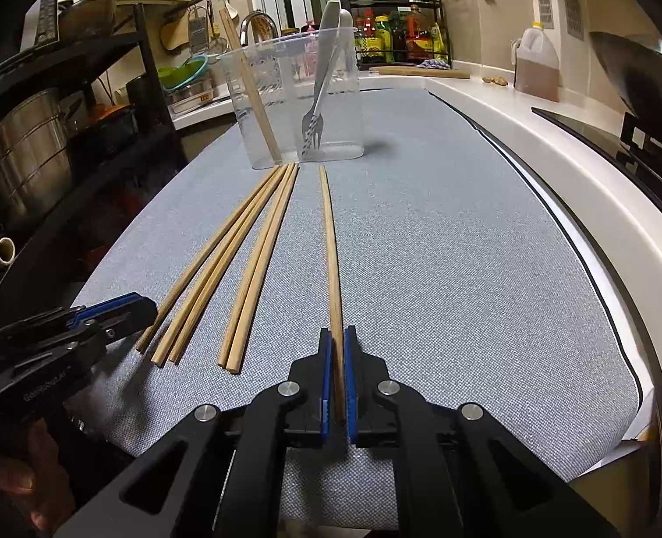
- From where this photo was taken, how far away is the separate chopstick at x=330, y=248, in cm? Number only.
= 18.1
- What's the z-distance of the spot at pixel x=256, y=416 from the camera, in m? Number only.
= 0.065
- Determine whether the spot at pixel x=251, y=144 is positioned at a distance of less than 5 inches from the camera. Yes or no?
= no
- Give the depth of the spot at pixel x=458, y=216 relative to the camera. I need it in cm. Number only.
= 18.8
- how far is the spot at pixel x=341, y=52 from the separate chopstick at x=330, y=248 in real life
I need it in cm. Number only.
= 20.5
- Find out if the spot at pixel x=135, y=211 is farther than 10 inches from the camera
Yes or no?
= yes
